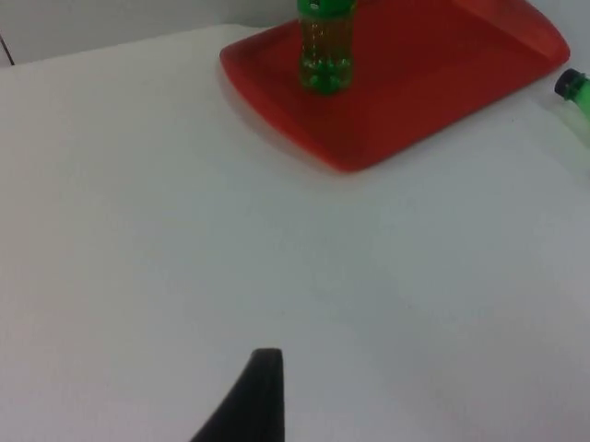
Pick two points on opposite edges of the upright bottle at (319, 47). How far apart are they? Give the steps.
Real size ≈ 5.3 cm
Edges: (301, 47), (351, 47)
Apparent size = 351 − 301 = 50 px
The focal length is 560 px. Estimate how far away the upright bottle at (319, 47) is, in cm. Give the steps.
Distance = focal length × real size ÷ apparent size = 560 × 5.3 ÷ 50 = 59.4 cm
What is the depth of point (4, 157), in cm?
58.1
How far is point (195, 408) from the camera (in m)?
0.410
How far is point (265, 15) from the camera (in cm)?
75.3
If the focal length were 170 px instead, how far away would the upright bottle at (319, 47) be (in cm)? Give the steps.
Distance = focal length × real size ÷ apparent size = 170 × 5.3 ÷ 50 = 18.0 cm
